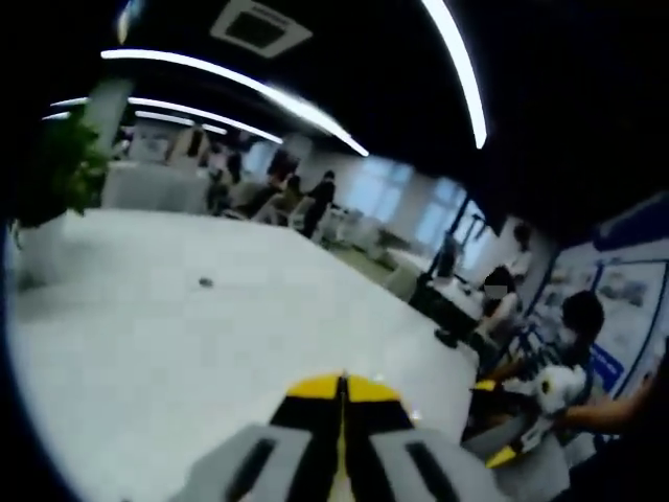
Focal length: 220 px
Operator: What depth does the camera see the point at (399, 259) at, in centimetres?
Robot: 219.1 cm or so.
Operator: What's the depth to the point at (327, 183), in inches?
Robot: Roughly 133.0 in from the viewpoint.
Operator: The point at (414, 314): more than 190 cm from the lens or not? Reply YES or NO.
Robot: NO
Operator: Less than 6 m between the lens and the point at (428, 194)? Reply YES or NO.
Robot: YES
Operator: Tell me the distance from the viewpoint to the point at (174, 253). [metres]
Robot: Looks like 0.455 m.
